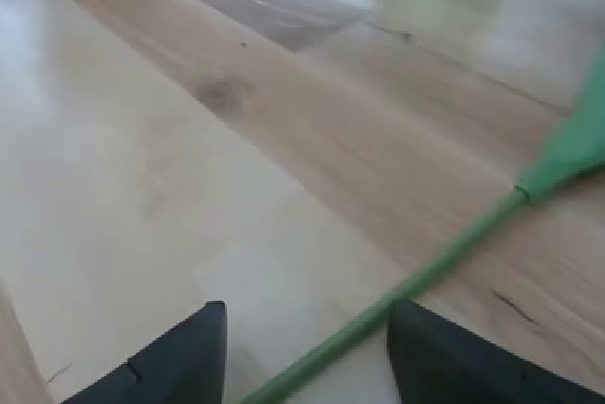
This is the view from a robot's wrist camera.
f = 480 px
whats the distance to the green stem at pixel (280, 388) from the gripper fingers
~1.9 cm

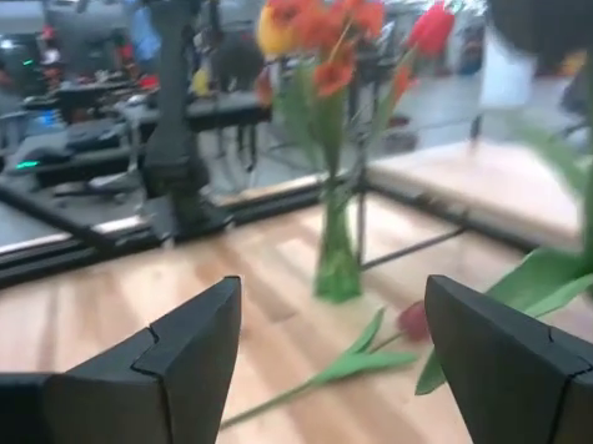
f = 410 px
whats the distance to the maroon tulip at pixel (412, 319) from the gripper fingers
~32.8 cm

